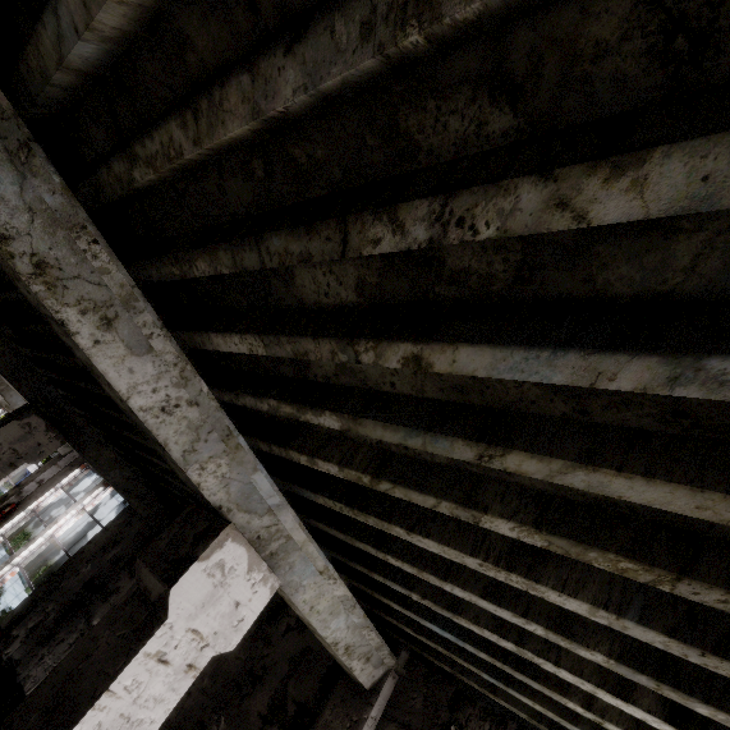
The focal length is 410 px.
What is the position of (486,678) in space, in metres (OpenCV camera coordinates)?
(1.11, 2.85, 3.85)

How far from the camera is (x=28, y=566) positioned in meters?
21.1

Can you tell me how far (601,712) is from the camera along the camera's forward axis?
2912 millimetres

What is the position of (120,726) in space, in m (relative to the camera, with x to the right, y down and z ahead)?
(-1.48, 2.18, 2.57)

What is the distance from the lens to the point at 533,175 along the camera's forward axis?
0.99 metres

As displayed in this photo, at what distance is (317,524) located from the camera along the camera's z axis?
3.87 metres

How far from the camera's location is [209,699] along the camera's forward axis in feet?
18.1

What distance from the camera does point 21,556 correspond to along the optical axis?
9.65 metres

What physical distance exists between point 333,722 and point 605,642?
12.0 ft

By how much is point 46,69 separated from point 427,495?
9.19 feet

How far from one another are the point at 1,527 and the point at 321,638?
446 inches

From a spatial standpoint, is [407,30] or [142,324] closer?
[407,30]

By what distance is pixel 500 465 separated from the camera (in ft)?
5.84

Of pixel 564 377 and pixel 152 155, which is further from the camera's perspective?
pixel 152 155

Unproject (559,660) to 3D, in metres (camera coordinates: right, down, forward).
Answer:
(1.29, 1.95, 2.79)

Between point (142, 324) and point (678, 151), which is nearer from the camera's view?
point (678, 151)

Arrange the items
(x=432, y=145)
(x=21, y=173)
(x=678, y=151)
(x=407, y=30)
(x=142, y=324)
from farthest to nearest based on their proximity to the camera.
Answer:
1. (x=142, y=324)
2. (x=21, y=173)
3. (x=432, y=145)
4. (x=407, y=30)
5. (x=678, y=151)

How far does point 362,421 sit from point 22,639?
8.82 m

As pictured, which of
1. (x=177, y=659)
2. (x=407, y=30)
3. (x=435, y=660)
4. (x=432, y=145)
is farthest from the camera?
(x=435, y=660)

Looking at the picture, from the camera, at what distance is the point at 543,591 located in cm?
225

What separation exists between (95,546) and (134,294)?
352 inches

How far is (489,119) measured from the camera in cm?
111

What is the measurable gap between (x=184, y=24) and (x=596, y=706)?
4.53 m
